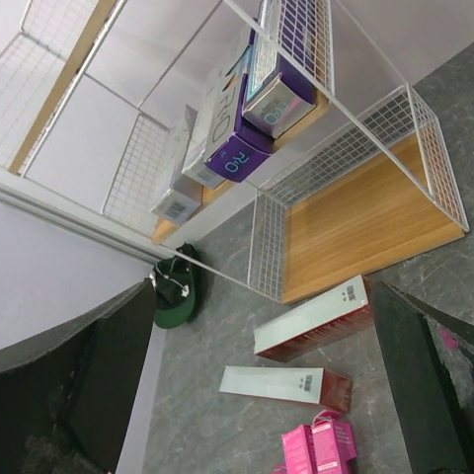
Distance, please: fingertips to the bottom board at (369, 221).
425 millimeters

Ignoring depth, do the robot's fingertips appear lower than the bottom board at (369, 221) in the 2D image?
yes

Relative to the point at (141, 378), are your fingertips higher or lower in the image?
higher

